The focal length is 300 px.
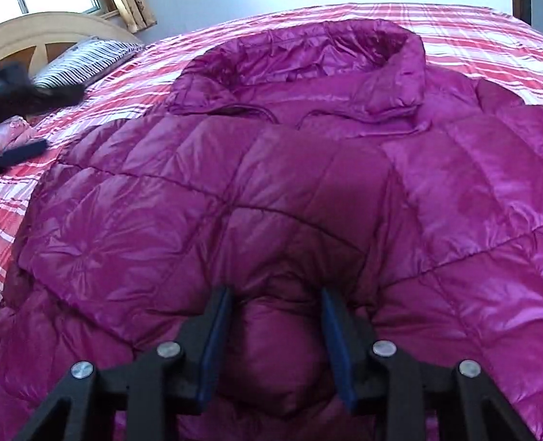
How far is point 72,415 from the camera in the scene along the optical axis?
0.151 feet

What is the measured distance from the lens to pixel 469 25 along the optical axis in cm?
43.1

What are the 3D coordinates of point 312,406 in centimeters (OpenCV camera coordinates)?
(1.5, 6.5, 8.8)

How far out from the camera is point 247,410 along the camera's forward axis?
3.62 inches

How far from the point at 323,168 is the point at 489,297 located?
94 millimetres

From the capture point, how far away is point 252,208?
12.9 cm

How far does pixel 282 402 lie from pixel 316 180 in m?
0.092

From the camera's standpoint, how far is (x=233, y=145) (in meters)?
0.155

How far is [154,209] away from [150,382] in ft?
0.308

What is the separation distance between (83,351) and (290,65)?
0.300 meters

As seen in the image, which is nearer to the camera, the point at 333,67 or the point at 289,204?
the point at 289,204

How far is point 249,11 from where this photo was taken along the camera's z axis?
5.754 ft

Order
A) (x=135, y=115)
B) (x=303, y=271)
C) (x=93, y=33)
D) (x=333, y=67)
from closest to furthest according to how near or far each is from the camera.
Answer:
1. (x=303, y=271)
2. (x=333, y=67)
3. (x=135, y=115)
4. (x=93, y=33)

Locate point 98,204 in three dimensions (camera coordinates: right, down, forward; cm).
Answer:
(-10.1, -1.0, 15.1)

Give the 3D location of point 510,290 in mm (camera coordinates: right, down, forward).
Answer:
(99, 29, 90)

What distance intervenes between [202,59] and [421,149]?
0.237 metres

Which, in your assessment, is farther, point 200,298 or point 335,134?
point 335,134

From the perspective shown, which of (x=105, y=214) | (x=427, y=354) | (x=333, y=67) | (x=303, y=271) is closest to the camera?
(x=427, y=354)

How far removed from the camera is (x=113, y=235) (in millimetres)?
134

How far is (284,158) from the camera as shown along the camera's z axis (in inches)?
5.53

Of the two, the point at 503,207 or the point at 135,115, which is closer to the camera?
the point at 503,207

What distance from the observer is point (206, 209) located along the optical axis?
0.135m

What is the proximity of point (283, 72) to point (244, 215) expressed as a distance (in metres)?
0.218
